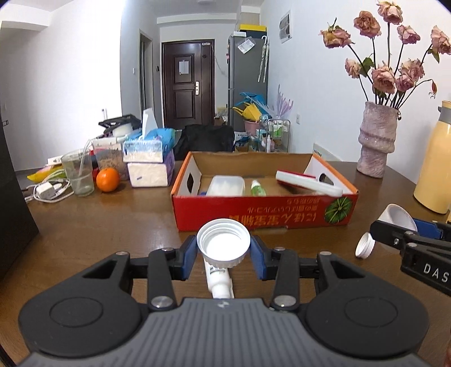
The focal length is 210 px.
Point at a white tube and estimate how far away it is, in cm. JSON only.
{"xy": [218, 281], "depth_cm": 23.0}
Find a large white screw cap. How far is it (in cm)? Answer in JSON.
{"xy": [223, 243], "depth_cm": 14.8}
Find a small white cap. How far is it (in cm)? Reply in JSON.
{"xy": [364, 245], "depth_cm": 26.6}
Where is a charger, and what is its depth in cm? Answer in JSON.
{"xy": [46, 190], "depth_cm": 42.2}
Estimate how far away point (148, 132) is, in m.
0.468
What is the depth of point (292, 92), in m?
1.927
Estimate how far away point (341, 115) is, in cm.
113.9
